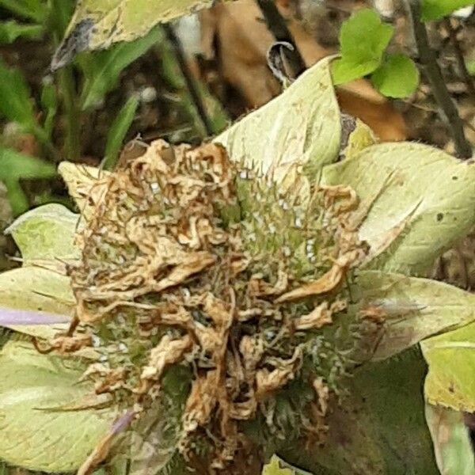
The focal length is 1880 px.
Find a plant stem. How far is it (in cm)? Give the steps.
Location: (188, 78)
Edges: (167, 24), (211, 134)
Size in the image = sqrt((211 - 167)^2 + (134 - 24)^2) = 118 px
Real size ≈ 1.7 cm
Distance = focal length * real size / size in the image = 1880 * 1.7 / 118 = 27.1 cm
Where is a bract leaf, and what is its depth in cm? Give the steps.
Location: (290, 127)
Edges: (234, 161), (336, 99)
Size in the image = sqrt((336 - 234)^2 + (161 - 99)^2) = 119 px
Real size ≈ 1.1 cm
Distance = focal length * real size / size in the image = 1880 * 1.1 / 119 = 17.4 cm
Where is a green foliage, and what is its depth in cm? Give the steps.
Location: (372, 56)
Edges: (343, 24), (409, 95)
Size in the image = sqrt((409 - 343)^2 + (95 - 24)^2) = 97 px
Real size ≈ 1.1 cm
Distance = focal length * real size / size in the image = 1880 * 1.1 / 97 = 21.3 cm
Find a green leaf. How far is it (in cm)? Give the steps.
Location: (375, 424)
Edges: (312, 472), (424, 374)
Size in the image = sqrt((424 - 312)^2 + (472 - 374)^2) = 149 px
Real size ≈ 1.4 cm
Distance = focal length * real size / size in the image = 1880 * 1.4 / 149 = 17.7 cm
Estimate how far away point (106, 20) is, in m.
0.180
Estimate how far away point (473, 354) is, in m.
0.172
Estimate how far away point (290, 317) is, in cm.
16.4
